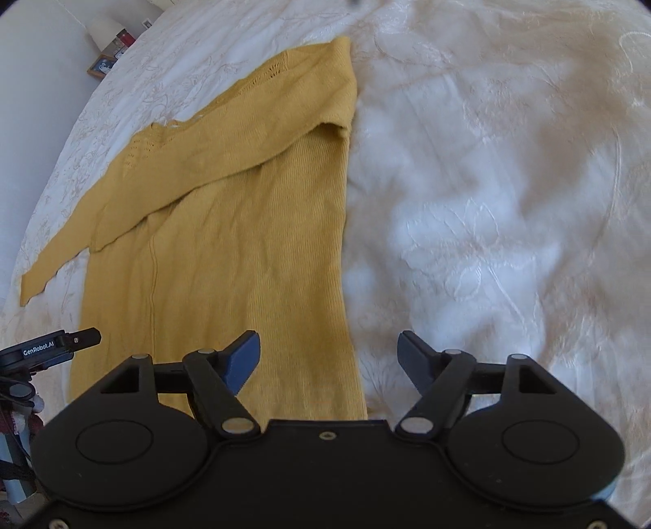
Does the spot at pixel (342, 126) sit beyond the 100 millimetres mark from the camera? (Y/N)
Answer: Y
Can you tell if the spot at (251, 97) is more than 100 millimetres away from the camera? (Y/N)
Answer: Y
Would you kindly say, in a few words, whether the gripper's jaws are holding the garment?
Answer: No, they're open and empty.
Which is closer: the spot at (322, 99), the spot at (361, 241)?
Answer: the spot at (361, 241)
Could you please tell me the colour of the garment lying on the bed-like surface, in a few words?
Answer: Mustard yellow
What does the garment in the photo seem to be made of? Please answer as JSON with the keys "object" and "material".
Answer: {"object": "garment", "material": "knitted fabric"}
Looking at this photo, is the spot at (175, 248) or the spot at (347, 389) farther from where the picture was taken?
Answer: the spot at (175, 248)
